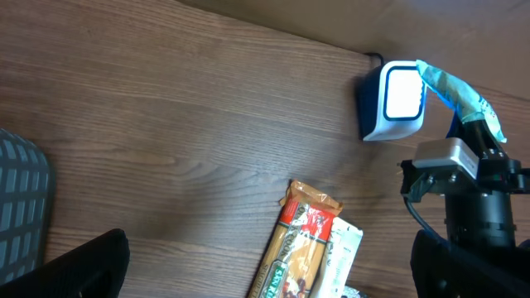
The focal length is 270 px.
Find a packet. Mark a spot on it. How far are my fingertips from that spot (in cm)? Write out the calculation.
Where the fingertips would meet: pixel (264, 245), depth ≈ 9.5 cm
Packet: pixel (287, 269), depth ≈ 40.1 cm
Ahead = object depth - fingertip depth = 40.1 - 9.5 = 30.6 cm
Right of the fingertips ≈ 3.2 cm
Down from the fingertips ≈ 14.5 cm
Total distance = √(ahead² + right² + down²) = √(30.6² + 3.2² + 14.5²) = 34.0 cm
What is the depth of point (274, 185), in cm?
44.5
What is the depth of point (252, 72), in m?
0.46
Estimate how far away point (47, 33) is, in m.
0.40
